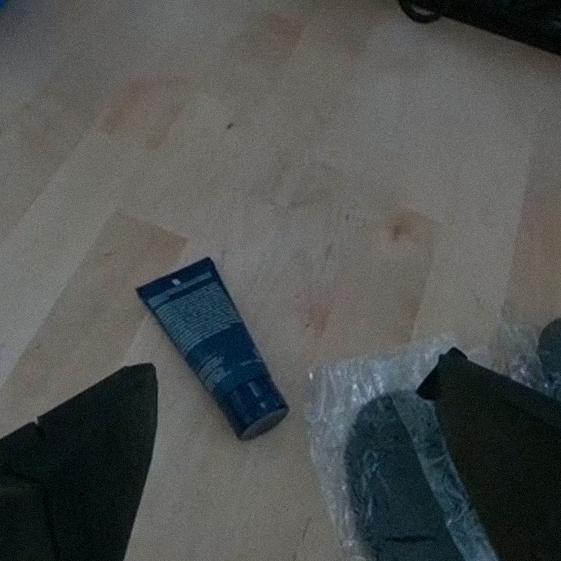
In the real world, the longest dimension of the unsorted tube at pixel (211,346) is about 9.8 cm.
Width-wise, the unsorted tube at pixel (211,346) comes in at 3.4 cm.
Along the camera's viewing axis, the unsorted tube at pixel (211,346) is 25.1 cm out.
